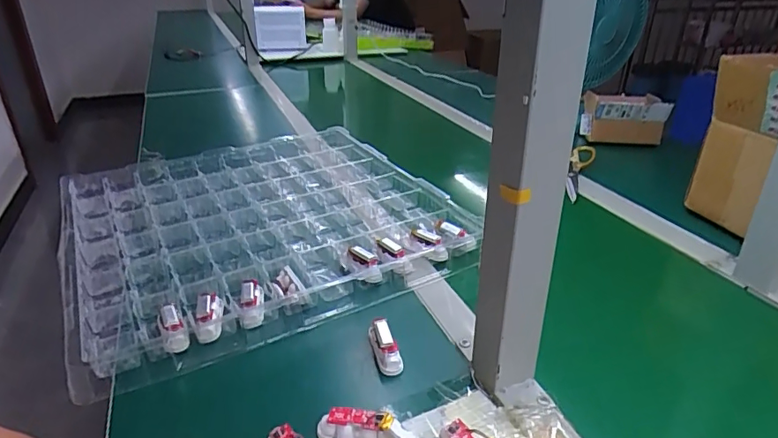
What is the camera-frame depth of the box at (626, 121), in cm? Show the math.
Edge pixels: (581, 115), (667, 119)
Real size across the line of sight ≈ 16.6 cm
Size in pixels = √((667 − 581)² + (119 − 115)²) = 86 px
Focal length ≈ 500 px
Distance from the camera = focal length × real size / size in pixels = 500 × 16.6 / 86 = 96.5 cm
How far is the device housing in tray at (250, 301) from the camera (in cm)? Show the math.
Edge pixels: (252, 279), (252, 329)
Real size across the line of sight ≈ 5.1 cm
Size in pixels = 329 − 279 = 50 px
Distance from the camera = focal length × real size / size in pixels = 500 × 5.1 / 50 = 51.0 cm
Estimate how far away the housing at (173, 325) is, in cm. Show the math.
Edge pixels: (167, 304), (179, 353)
Real size across the line of sight ≈ 4.8 cm
Size in pixels = √((179 − 167)² + (353 − 304)²) = 50 px
Distance from the camera = focal length × real size / size in pixels = 500 × 4.8 / 50 = 48.0 cm
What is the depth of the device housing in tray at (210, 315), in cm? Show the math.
Edge pixels: (210, 292), (206, 344)
Real size across the line of sight ≈ 5.1 cm
Size in pixels = √((210 − 206)² + (344 − 292)²) = 52 px
Distance from the camera = focal length × real size / size in pixels = 500 × 5.1 / 52 = 49.0 cm
